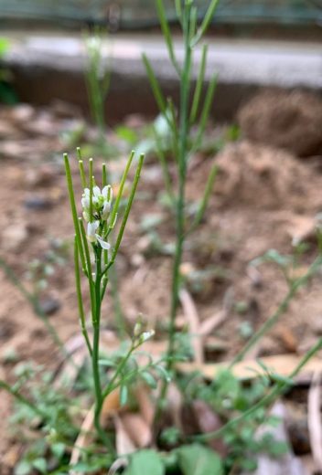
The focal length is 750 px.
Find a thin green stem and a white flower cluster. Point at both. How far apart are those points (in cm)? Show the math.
Thin green stem: pixel (180, 197), depth: about 30.2 cm
White flower cluster: pixel (97, 213), depth: about 22.6 cm
Offset in the image plane: about 2.8 cm
Depth offset = 30.2 - 22.6 = 7.6 cm
Straight-line distance = sqrt(offset in the image plane^2 + depth offset^2) = sqrt(2.8^2 + 7.6^2) = 8.1 cm
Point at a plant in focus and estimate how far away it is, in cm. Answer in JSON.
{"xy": [100, 268], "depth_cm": 23.1}
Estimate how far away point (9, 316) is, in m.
0.407
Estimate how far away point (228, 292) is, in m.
0.426
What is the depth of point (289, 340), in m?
0.389
